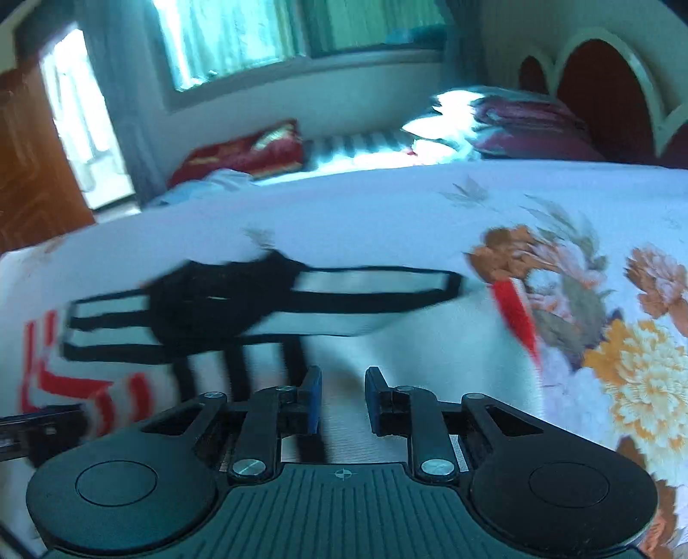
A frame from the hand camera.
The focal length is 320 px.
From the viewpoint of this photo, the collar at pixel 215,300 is 0.248 m away.
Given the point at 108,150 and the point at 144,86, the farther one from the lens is the point at 108,150.
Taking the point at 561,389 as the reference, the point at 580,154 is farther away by 0.474 m.
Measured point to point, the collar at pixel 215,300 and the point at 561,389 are 0.260 m apart.
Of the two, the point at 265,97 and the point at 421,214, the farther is the point at 265,97.
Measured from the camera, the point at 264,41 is 1.304 m away.
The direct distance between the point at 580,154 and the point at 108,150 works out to 4.274 m.
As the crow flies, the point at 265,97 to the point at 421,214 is 1.558 m.
